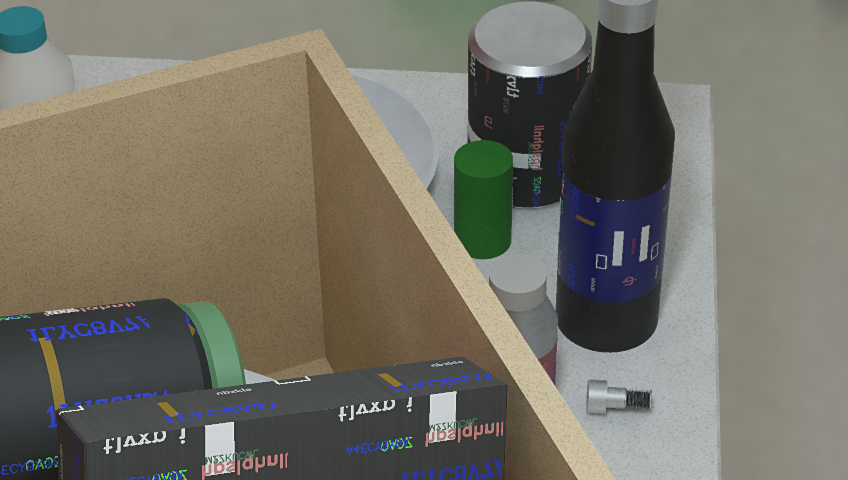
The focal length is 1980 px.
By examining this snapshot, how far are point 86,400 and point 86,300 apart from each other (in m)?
0.24

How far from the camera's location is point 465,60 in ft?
8.38

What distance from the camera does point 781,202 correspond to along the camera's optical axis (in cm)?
233.9

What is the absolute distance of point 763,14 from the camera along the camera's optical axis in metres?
2.62

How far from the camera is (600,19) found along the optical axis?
100.5cm

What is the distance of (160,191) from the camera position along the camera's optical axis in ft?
3.29

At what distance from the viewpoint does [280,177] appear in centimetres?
102.9

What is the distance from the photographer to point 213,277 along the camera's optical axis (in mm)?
1054

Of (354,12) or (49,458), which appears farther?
(354,12)

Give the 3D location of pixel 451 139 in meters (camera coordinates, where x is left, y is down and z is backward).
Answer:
(-0.018, -0.065, -1.277)

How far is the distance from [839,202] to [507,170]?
126.4 centimetres

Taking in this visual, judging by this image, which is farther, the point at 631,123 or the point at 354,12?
the point at 354,12

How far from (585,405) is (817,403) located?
3.450 feet

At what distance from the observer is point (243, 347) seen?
43.16 inches

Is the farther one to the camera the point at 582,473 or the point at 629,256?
the point at 629,256

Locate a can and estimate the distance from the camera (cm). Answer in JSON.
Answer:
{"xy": [527, 90], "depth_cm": 115.8}

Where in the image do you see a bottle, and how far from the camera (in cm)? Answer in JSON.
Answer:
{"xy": [615, 188], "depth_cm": 104.9}

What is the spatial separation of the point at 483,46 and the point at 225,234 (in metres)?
0.22

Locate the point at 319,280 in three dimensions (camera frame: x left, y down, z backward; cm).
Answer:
(5.8, 2.2, -108.7)
